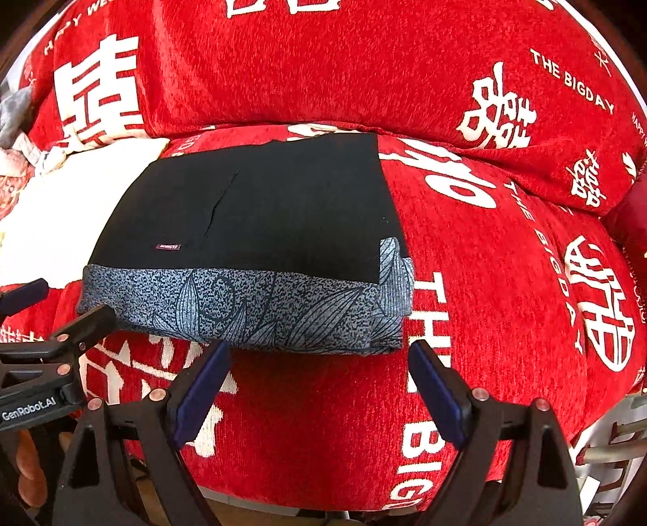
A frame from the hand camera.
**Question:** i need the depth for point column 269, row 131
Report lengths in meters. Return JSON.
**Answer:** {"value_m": 0.374}

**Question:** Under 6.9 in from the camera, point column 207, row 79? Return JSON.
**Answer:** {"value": false}

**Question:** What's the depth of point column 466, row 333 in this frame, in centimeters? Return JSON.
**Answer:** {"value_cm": 19.1}

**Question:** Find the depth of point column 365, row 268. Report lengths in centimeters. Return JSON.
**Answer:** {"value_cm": 14.9}

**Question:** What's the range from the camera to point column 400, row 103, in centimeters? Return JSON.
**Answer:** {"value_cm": 31.6}

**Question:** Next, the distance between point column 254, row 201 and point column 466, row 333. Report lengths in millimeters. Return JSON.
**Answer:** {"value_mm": 212}

